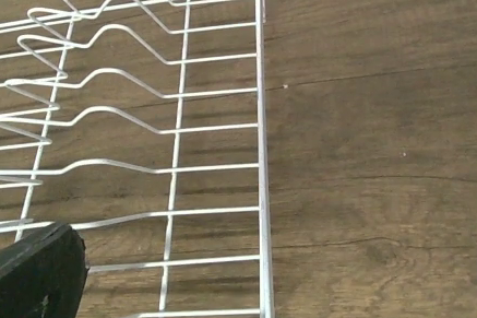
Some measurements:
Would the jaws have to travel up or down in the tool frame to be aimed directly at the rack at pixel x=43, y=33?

In the gripper frame, the vertical direction toward the rack at pixel x=43, y=33 is down.

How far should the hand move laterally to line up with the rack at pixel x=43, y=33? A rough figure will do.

Roughly 9 inches to the left for the rack at pixel x=43, y=33.

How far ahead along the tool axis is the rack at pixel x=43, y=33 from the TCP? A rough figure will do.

Close to 12 inches.

